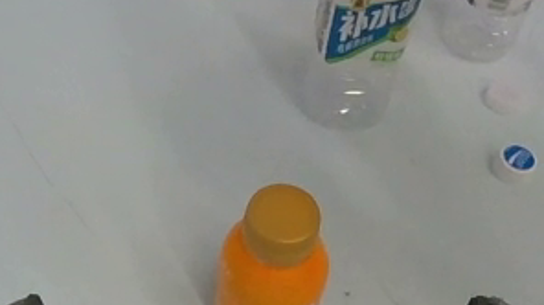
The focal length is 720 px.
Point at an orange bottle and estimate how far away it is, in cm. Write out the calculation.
Position in the image: (271, 278)
Opposite edges: (220, 256), (324, 282)
Size in pixels = √((324 − 220)² + (282 − 256)²) = 107 px
Actual size ≈ 6.0 cm
Depth = focal length × actual size / size in pixels = 720 × 6.0 / 107 = 40.4 cm
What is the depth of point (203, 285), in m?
0.481
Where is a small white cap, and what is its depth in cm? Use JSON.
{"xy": [517, 162], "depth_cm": 55.2}
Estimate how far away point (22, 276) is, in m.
0.473
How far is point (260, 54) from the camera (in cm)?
60.9
